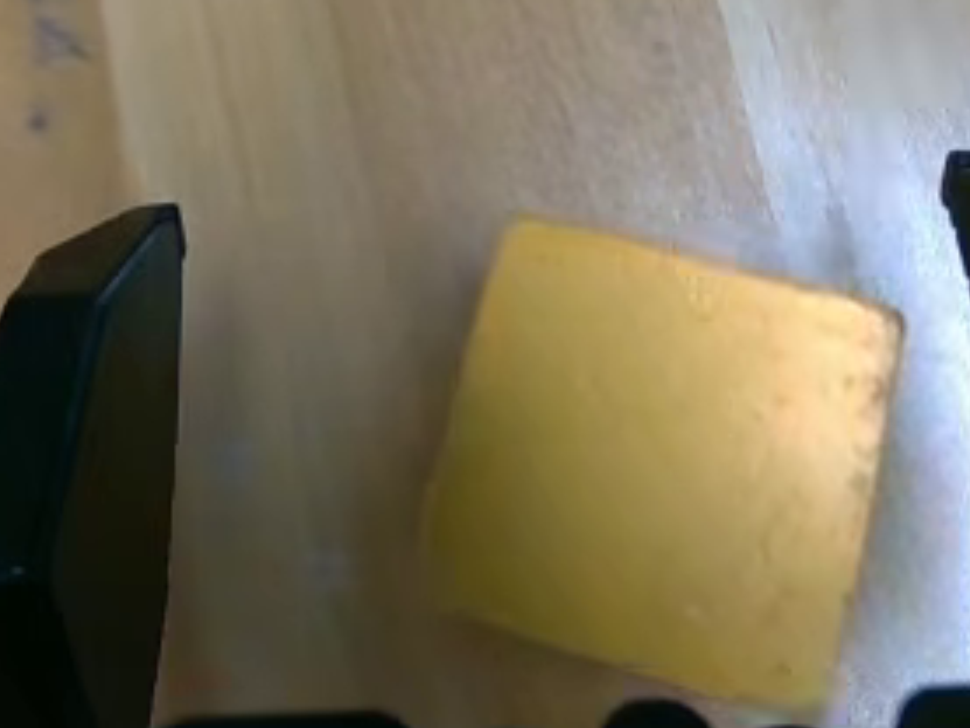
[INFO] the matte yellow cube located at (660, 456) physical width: 4.0 centimetres
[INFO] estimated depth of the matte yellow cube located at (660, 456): 13.1 centimetres
